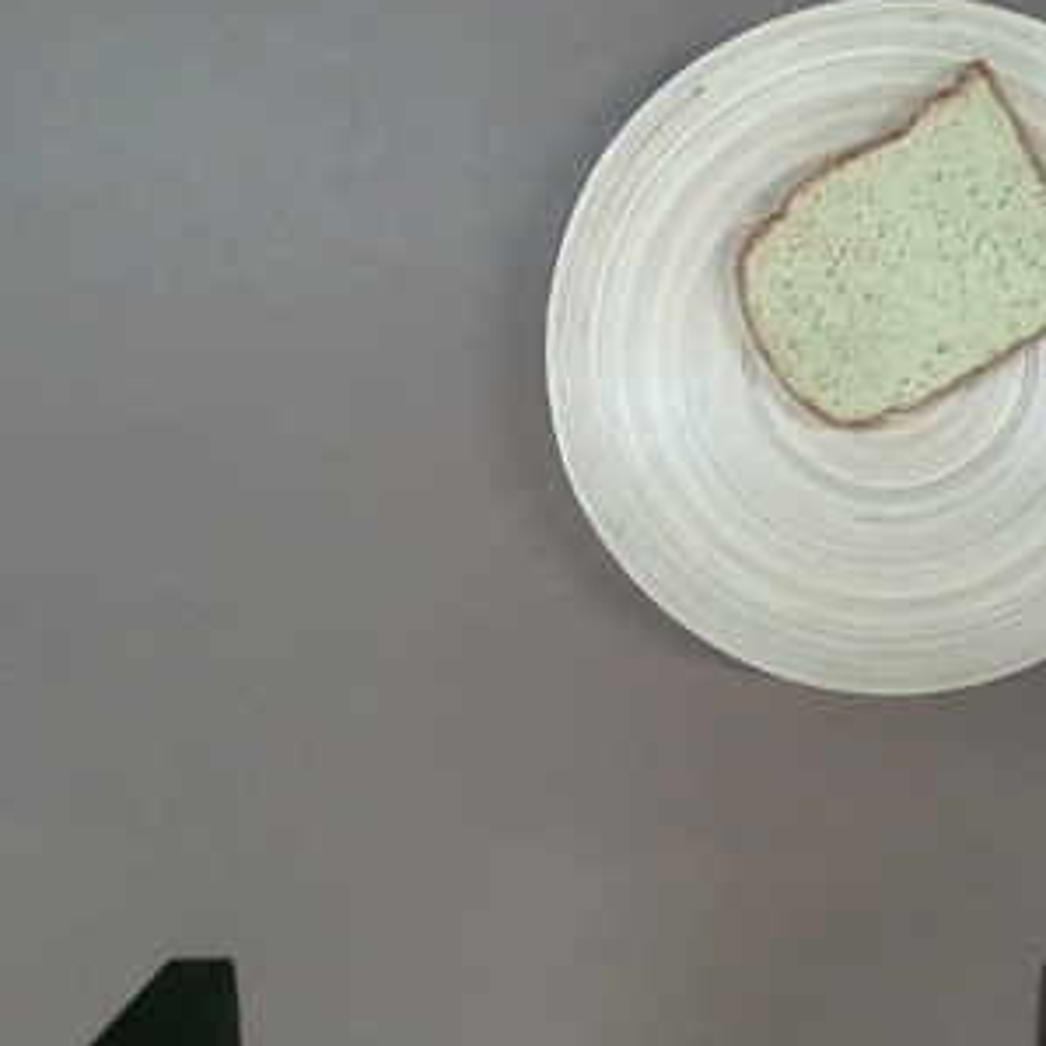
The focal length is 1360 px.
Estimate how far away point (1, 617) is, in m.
0.658
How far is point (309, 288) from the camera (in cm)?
62.8
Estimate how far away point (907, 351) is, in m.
0.597
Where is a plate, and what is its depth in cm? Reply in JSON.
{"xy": [928, 550], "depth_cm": 62.6}
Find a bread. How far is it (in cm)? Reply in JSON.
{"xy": [928, 253], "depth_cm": 58.4}
